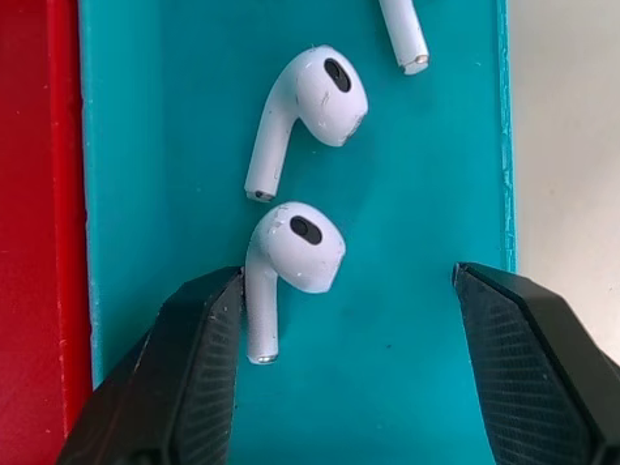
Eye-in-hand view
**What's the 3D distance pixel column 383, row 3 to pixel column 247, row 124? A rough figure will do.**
38 millimeters

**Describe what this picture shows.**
Two white wireless earbuds and part of another white stem-shaped item lie on a teal tray-like surface, with a pair of black gripper fingers reaching in and a red surface on the left.

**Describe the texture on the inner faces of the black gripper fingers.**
The inner faces of the black gripper fingers are covered in fine parallel ridges.

